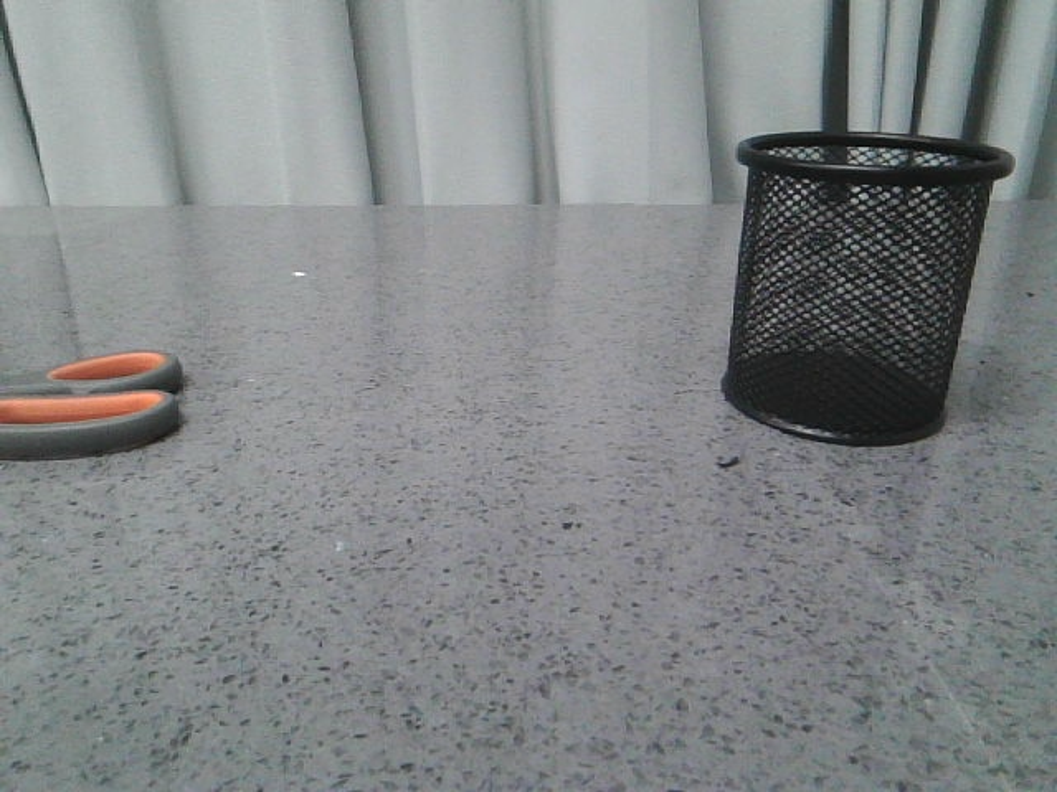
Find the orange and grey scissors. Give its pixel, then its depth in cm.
(106, 403), 30.2 cm
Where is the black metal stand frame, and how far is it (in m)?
(834, 98), 0.765 m
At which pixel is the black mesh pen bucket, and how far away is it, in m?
(856, 251), 0.263 m
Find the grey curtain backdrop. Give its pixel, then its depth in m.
(104, 103), 0.638 m
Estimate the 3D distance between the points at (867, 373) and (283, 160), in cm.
56.8
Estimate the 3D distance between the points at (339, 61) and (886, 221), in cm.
50.1
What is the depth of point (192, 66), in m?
0.679
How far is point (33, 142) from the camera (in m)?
0.658
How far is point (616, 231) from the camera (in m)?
0.683
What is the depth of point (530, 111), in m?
0.697
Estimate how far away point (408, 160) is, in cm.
70.1
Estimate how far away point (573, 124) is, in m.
0.658
